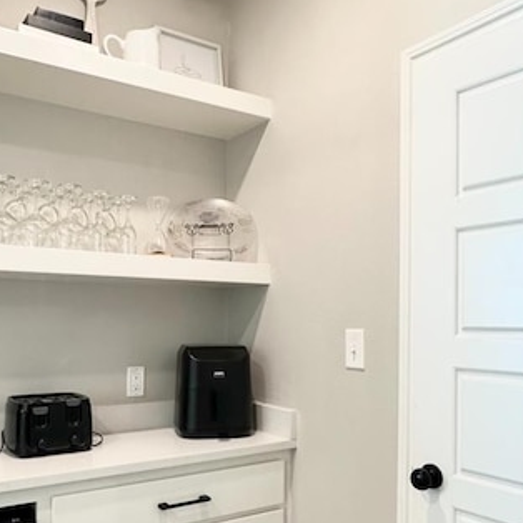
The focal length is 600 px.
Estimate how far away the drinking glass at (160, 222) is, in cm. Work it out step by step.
Opposite edges: (158, 195), (158, 255)
Real size ~ 23.9 cm
Size in the image = 255 - 195 = 60 px
Depth = focal length * real size / size in the image = 600 * 23.9 / 60 = 239.0 cm
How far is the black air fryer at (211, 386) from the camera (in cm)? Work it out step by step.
Opposite edges: (215, 345), (215, 439)
Real size ~ 34.0 cm
Size in the image = 439 - 345 = 94 px
Depth = focal length * real size / size in the image = 600 * 34.0 / 94 = 217.0 cm
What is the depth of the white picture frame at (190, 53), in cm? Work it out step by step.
Opposite edges: (158, 48), (223, 65)
Real size ~ 26.2 cm
Size in the image = sqrt((223 - 158)**2 + (65 - 48)**2) = 67 px
Depth = focal length * real size / size in the image = 600 * 26.2 / 67 = 234.6 cm
